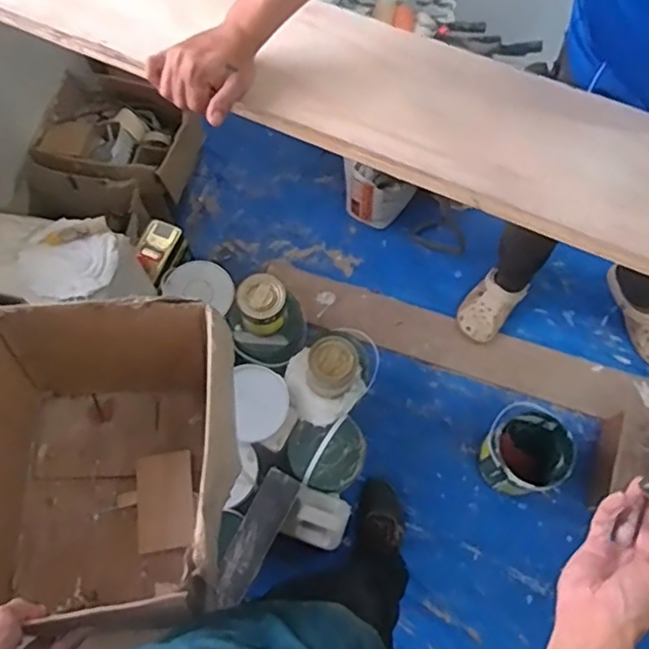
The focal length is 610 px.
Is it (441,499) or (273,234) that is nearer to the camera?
(441,499)

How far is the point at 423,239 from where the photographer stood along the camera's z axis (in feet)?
5.717

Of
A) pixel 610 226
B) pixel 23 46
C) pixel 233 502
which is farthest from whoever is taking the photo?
pixel 23 46

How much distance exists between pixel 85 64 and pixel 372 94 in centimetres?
113.6

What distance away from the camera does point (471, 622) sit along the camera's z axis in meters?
1.445

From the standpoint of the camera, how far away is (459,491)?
5.029 ft

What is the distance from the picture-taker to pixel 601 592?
496 mm

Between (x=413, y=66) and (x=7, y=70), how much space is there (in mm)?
1047

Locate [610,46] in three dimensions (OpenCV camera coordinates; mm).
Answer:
(382, -371, 836)

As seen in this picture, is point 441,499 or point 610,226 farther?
point 441,499

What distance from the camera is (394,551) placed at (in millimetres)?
1394

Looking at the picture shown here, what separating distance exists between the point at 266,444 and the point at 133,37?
33.07 inches

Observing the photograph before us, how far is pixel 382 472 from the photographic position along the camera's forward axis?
5.379 feet

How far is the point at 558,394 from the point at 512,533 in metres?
0.388

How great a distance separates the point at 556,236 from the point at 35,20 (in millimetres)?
686

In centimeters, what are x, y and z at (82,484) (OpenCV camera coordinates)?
(-35.6, 23.6, 89.3)

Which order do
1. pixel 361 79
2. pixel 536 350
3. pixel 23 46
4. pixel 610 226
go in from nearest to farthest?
pixel 610 226 → pixel 361 79 → pixel 23 46 → pixel 536 350

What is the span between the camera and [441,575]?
1.499 meters

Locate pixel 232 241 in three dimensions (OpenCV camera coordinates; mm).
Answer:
(-259, -232, 1724)

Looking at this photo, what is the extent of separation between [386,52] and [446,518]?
1119mm

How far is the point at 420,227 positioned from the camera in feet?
5.714

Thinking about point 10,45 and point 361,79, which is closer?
point 361,79

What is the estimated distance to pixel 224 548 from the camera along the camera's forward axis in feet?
4.055
